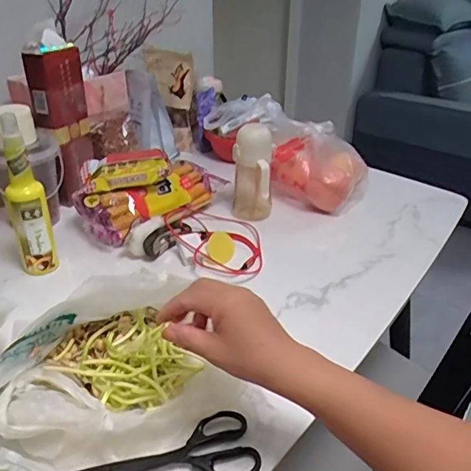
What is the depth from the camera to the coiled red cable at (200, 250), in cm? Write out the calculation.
Edge pixels: (166, 225), (261, 248)
True size across the line of sight ≈ 16.5 cm
Size in the image = √((261 - 166)² + (248 - 225)²) = 98 px
Focal length ≈ 470 px
Depth = focal length × true size / size in the image = 470 × 16.5 / 98 = 79.1 cm
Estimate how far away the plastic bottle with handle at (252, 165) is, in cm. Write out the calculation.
Edge pixels: (252, 122), (252, 220)
True size across the line of sight ≈ 17.7 cm
Size in the image = 220 - 122 = 98 px
Depth = focal length × true size / size in the image = 470 × 17.7 / 98 = 84.9 cm
